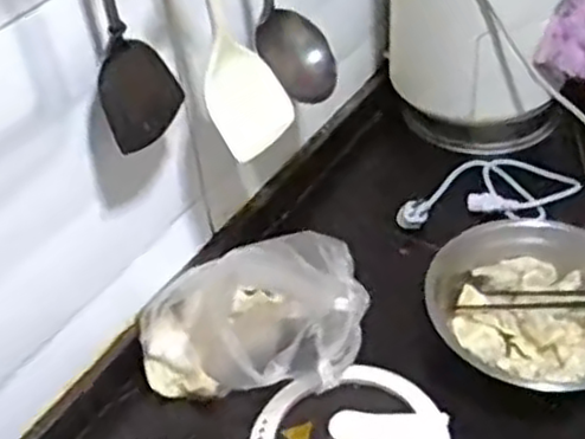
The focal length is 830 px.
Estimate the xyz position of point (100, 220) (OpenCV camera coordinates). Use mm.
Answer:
(-190, 1, 826)

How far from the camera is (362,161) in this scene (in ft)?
4.287

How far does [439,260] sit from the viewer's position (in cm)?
94.1

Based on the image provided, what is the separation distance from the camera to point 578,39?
1066mm

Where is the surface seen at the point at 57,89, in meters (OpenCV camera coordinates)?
(-0.200, -0.111, 0.712)

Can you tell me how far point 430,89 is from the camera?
117.1 cm

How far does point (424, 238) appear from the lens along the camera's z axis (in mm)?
1093

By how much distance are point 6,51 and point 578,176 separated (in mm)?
785

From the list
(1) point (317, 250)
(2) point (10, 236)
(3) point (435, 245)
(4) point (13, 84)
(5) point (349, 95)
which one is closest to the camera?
(4) point (13, 84)

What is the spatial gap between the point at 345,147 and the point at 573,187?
1.179 ft

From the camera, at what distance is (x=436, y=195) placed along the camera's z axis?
3.604 feet

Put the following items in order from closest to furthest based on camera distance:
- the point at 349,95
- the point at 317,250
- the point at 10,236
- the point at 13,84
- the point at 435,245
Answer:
1. the point at 13,84
2. the point at 10,236
3. the point at 317,250
4. the point at 435,245
5. the point at 349,95

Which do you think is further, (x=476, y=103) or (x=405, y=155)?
(x=405, y=155)

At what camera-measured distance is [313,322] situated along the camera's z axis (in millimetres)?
776

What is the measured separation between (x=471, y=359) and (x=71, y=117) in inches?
18.36

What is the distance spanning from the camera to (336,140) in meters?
1.298

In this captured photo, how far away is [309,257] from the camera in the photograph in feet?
2.822

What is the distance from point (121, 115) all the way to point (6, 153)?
10.1 centimetres

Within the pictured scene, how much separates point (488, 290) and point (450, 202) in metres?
0.199

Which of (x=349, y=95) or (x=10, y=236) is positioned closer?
(x=10, y=236)

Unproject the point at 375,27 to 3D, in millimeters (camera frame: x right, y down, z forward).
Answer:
(125, -287, 1227)

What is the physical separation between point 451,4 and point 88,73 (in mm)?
524

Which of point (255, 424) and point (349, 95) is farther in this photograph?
point (349, 95)
